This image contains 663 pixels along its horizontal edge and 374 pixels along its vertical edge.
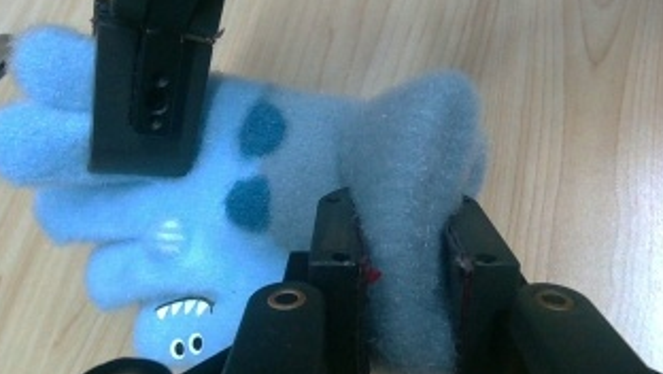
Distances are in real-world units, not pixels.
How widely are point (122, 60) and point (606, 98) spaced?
181 millimetres

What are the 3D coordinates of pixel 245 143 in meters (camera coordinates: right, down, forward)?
(-0.019, -0.009, 0.103)

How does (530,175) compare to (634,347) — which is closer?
(634,347)

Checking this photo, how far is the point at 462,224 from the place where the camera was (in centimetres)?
8.6

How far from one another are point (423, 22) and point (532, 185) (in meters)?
0.102

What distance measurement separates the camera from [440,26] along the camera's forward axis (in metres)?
0.229

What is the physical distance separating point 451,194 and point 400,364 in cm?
3.3

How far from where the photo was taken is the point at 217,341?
0.114 metres

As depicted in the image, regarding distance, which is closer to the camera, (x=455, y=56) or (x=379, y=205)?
(x=379, y=205)

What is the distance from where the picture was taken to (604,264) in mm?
163

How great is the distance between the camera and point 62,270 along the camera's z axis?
0.243m

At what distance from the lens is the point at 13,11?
359 millimetres

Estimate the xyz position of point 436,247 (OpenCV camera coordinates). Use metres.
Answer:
(0.019, 0.011, 0.084)

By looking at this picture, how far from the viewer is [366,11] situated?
0.815 feet

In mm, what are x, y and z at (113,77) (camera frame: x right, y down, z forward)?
(-47, -23, 103)

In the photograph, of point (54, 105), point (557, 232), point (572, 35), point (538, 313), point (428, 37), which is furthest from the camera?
point (428, 37)

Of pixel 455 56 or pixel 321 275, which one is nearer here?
pixel 321 275

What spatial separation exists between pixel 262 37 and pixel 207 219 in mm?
171

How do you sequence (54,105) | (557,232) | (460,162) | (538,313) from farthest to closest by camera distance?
1. (557,232)
2. (54,105)
3. (460,162)
4. (538,313)

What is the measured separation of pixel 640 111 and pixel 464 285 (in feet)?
0.517

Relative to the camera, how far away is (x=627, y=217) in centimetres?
16.7

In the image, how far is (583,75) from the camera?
19.5 cm

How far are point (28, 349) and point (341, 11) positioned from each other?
23.6 centimetres
